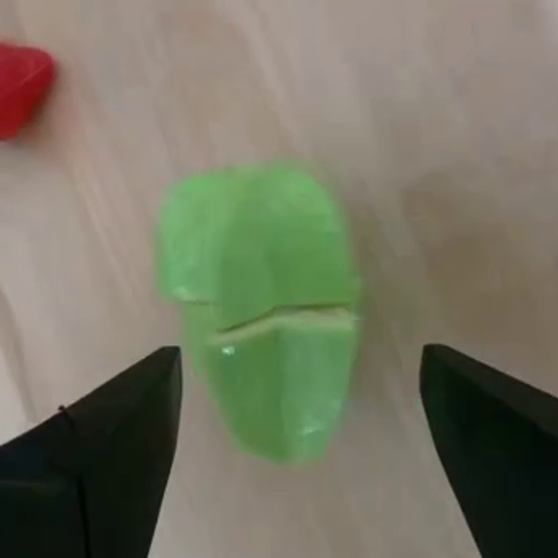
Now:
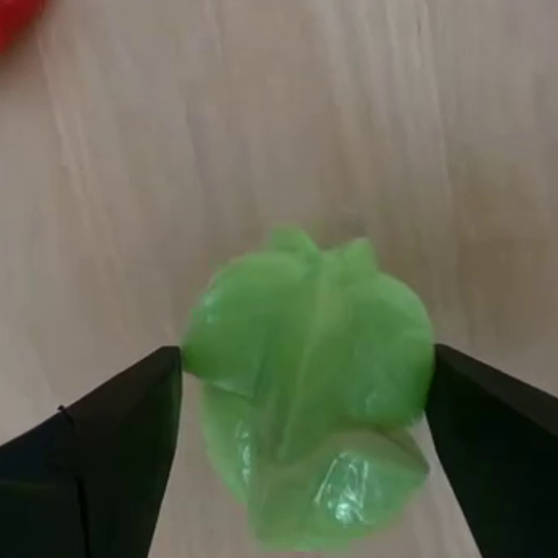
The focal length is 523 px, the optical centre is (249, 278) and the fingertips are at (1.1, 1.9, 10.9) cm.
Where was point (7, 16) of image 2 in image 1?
[24, 95]
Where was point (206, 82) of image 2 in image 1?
[175, 110]
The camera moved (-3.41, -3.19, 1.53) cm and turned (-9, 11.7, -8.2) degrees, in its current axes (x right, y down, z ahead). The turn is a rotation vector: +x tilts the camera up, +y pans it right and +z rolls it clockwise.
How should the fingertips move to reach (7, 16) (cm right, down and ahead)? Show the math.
Match in image 1: (24, 95)
Lens distortion: small
Corrected for the turn = (24, 95) rotated by (9, -11.7, 8.2) degrees = (-100, -80)
Shift in x = -100 − 7 = -107 px
Pixels from centre = -100 − 249 = -349 px
Depth = (focal length × move right − pixels from centre × move ahead) / shift = (523 × (-3.41) − (-349) × 1.53) / (-107) = (-1783.43 − (-533.97)) / (-107) = -1249.46 / (-107) = 11.7 cm
Right of the camera = (x − centre x) × depth / focal length = (7 − 249) × 11.7 / 523 = -5.4 cm
Down from the camera = (y − centre y) × depth / focal length = (16 − 278) × 11.7 / 523 = -5.9 cm
From the fingertips = (right, down, depth) − fingertips = (-5.4, -5.9, 11.7) − (1.1, 1.9, 10.9) = (-6.5, -7.8, 0.8) cm
Between the fingers? no
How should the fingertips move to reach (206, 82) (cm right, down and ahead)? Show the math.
Match in image 1: (175, 110)
Lens distortion: small
Corrected for the turn = (175, 110) rotated by (9, -11.7, 8.2) degrees = (87, -16)
Shift in x = 87 − 206 = -119 px
Pixels from centre = 87 − 249 = -162 px
Depth = (focal length × move right − pixels from centre × move ahead) / shift = (523 × (-3.41) − (-162) × 1.53) / (-119) = (-1783.43 − (-247.86)) / (-119) = -1535.57 / (-119) = 12.9 cm
Right of the camera = (x − centre x) × depth / focal length = (206 − 249) × 12.9 / 523 = -1.1 cm
Down from the camera = (y − centre y) × depth / focal length = (82 − 278) × 12.9 / 523 = -4.8 cm
From the fingertips = (right, down, depth) − fingertips = (-1.1, -4.8, 12.9) − (1.1, 1.9, 10.9) = (-2.2, -6.7, 2.0) cm
Between the fingers? no
